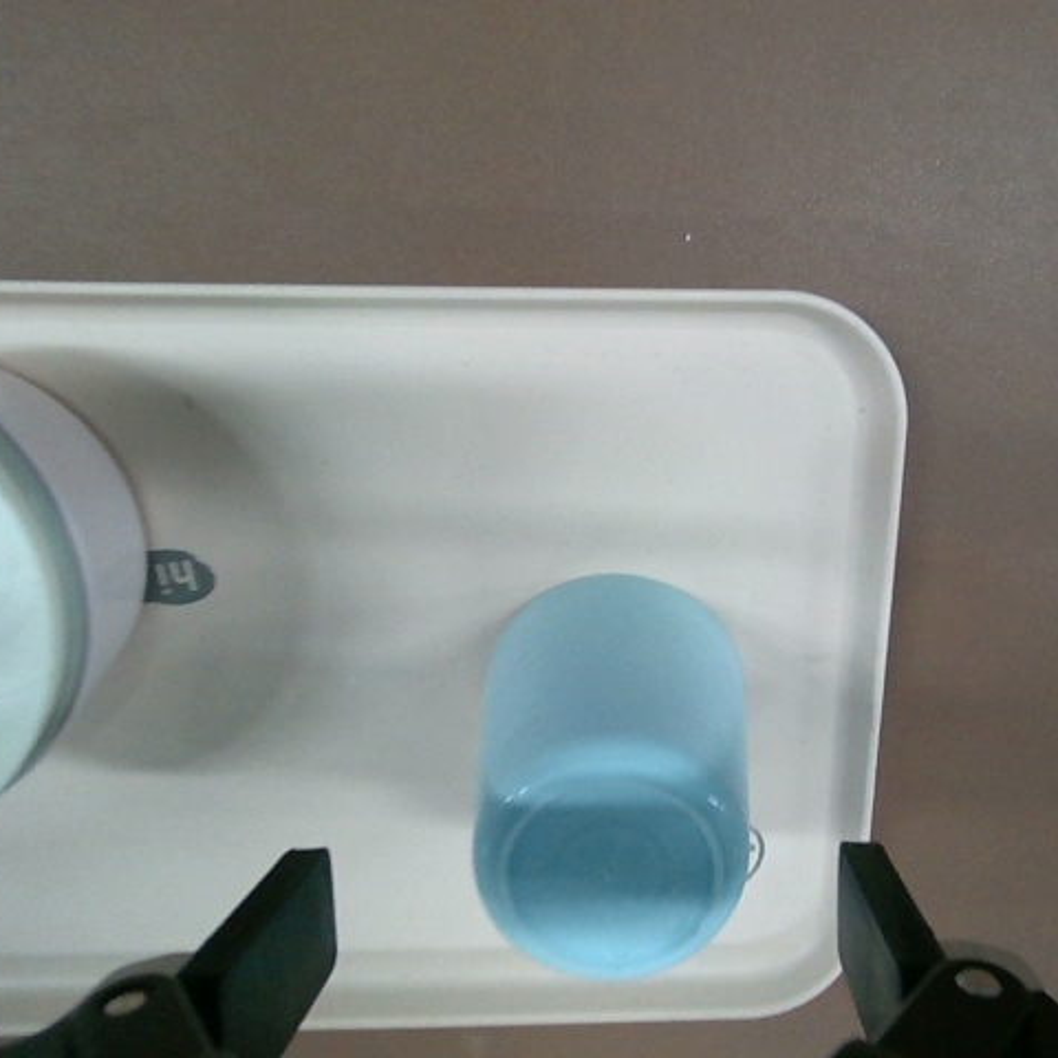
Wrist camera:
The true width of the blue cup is 56 mm.
